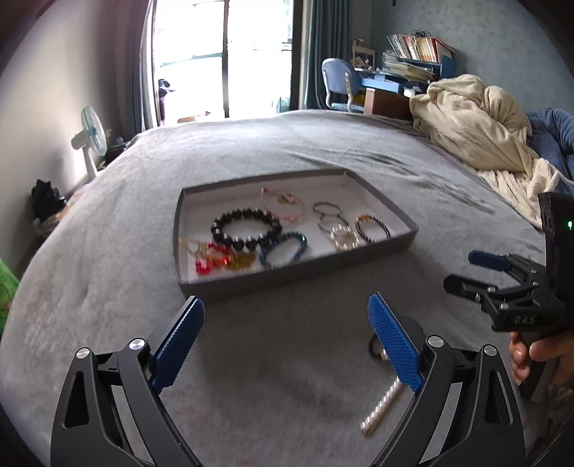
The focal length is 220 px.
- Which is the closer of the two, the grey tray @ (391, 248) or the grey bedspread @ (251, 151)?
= grey tray
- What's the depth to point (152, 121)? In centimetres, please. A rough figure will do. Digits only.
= 184
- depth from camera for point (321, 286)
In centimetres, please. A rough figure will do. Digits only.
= 22
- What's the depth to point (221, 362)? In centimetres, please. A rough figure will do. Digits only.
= 15
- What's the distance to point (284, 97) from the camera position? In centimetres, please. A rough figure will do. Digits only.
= 225
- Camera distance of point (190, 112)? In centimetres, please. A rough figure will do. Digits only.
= 230
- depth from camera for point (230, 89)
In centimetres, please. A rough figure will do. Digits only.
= 215
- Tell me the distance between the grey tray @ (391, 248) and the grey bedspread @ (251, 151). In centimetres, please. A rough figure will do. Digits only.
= 43
